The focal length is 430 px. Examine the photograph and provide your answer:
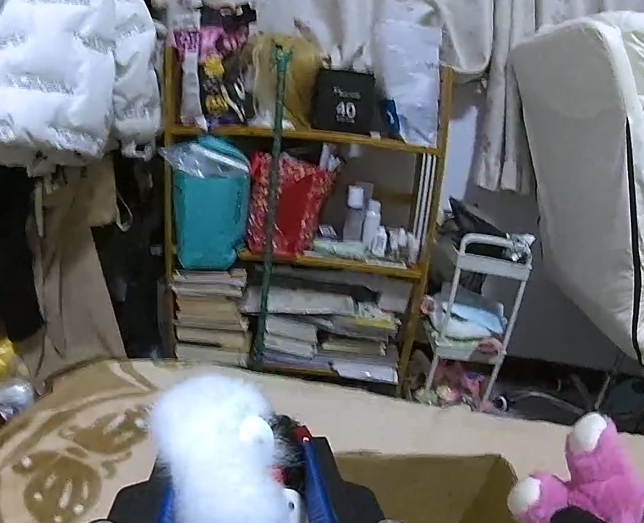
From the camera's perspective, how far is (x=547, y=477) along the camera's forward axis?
15.9 cm

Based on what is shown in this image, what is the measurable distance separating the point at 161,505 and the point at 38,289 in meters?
1.071

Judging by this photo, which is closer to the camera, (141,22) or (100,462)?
(100,462)

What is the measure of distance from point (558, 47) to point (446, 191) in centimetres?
63.0

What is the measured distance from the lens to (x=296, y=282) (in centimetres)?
118.1

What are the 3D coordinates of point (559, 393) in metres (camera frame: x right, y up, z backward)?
(0.912, -0.436, -1.379)

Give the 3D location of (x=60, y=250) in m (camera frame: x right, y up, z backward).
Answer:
(-0.648, 0.052, -0.936)

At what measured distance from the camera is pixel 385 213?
130.5cm

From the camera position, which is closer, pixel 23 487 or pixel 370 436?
pixel 23 487

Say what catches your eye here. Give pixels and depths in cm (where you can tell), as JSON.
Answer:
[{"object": "leaning mattress", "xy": [612, 179]}, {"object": "white puffer jacket", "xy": [62, 73], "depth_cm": 63.9}, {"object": "cluttered wooden shelf", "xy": [307, 137], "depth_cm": 102.3}]

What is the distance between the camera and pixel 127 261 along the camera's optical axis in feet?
3.682

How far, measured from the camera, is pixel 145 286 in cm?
113.3

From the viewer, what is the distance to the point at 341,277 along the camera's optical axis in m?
1.188

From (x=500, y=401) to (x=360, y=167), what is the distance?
2.832 ft

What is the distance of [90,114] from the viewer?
27.45 inches

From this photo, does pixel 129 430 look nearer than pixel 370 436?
Yes

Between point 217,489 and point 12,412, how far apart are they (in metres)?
1.211

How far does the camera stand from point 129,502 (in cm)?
7.6
